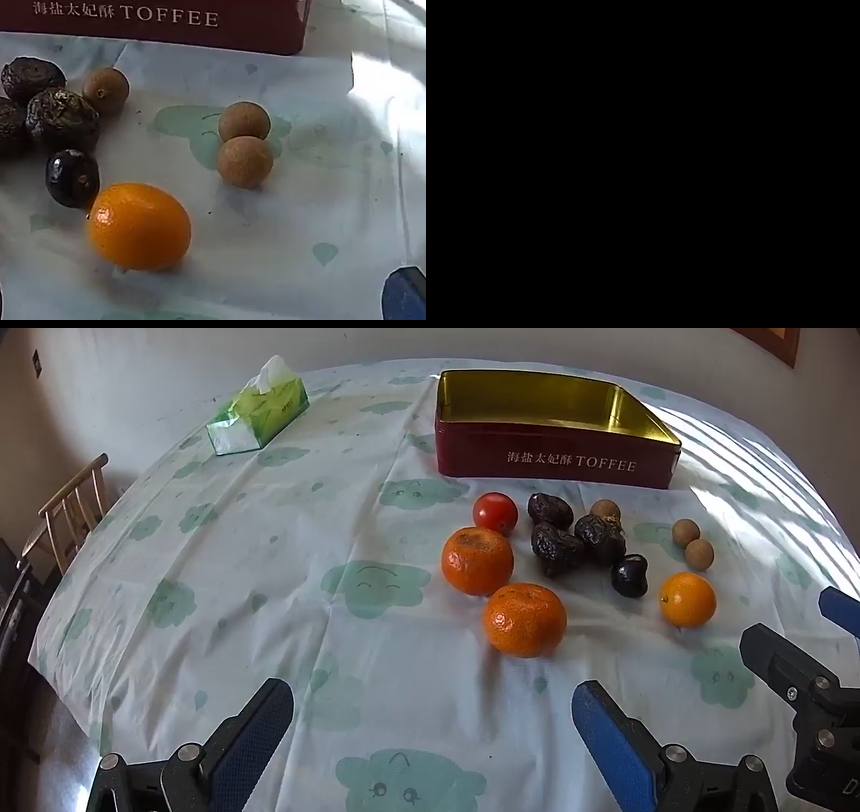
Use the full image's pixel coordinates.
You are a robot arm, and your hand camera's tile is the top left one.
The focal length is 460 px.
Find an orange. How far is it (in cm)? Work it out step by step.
Pixel: (137, 226)
Edge pixels: (86, 227), (190, 227)
Apparent span = 190 - 86 = 104 px
Actual span ≈ 4.2 cm
Distance = focal length * actual span / apparent span = 460 * 4.2 / 104 = 18.6 cm
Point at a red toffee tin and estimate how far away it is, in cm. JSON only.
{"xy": [135, 16], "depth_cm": 27.8}
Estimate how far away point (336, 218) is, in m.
0.20
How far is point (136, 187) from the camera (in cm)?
18.1
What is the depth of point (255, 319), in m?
0.17
